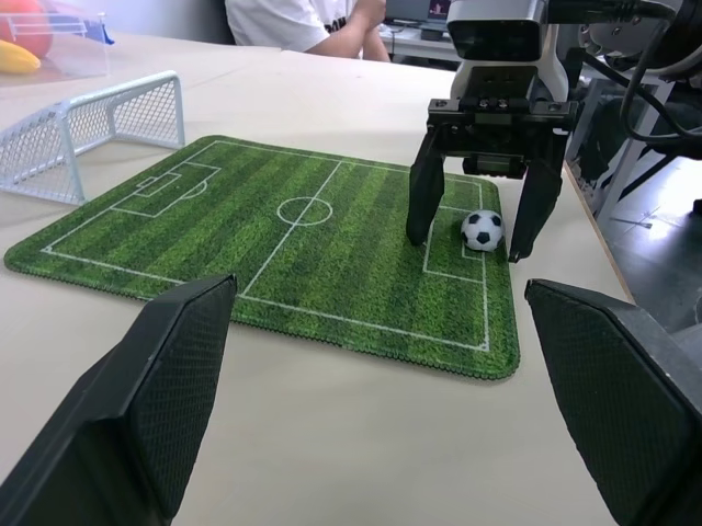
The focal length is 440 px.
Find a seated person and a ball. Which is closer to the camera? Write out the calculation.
Seated person: pixel (308, 22), depth ≈ 112.5 cm
Ball: pixel (480, 229), depth ≈ 23.4 cm
Depths: 23.4 < 112.5
Answer: ball
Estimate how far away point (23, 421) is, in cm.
13.7
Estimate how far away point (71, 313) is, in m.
0.18
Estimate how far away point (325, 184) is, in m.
0.30
